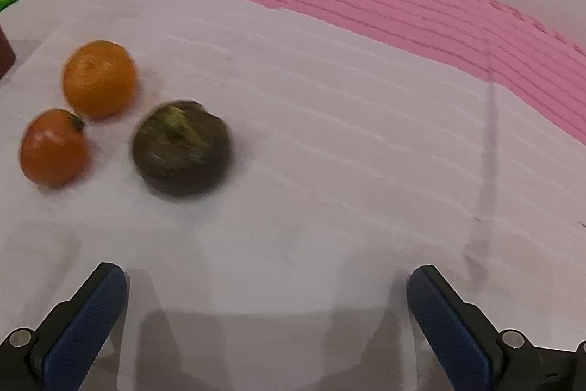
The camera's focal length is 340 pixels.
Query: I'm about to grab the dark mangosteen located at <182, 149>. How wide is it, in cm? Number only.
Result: 3.9
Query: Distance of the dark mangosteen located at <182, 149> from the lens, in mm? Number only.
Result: 115
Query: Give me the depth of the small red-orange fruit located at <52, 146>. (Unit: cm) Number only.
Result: 11.5
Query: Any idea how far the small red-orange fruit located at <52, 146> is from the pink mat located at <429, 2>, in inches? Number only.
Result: 10.5
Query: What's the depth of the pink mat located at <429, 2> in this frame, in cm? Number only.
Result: 21.8
